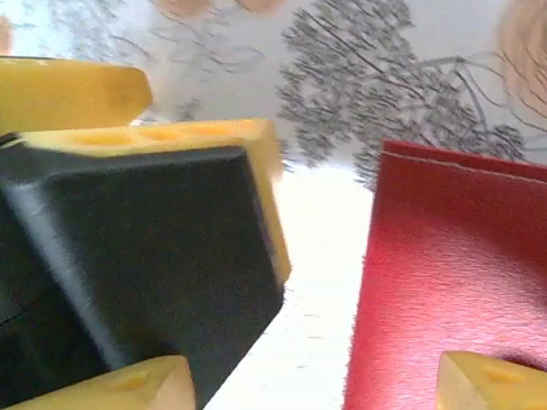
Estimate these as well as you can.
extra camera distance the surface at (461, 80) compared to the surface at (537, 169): 2.5 centimetres.
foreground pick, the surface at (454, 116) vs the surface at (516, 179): The surface at (516, 179).
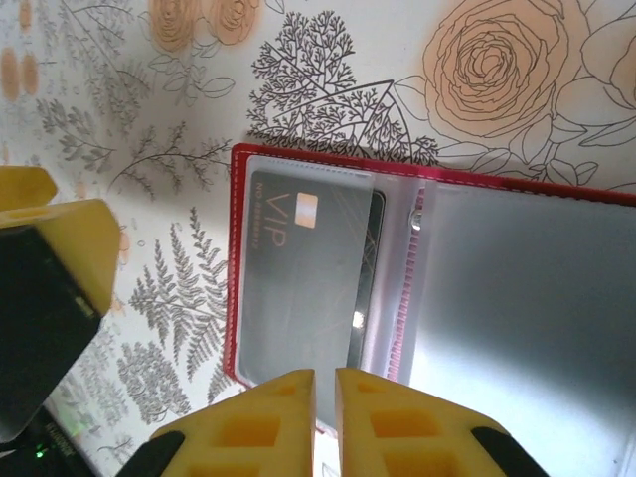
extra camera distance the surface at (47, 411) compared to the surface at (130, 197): 13.0 centimetres.
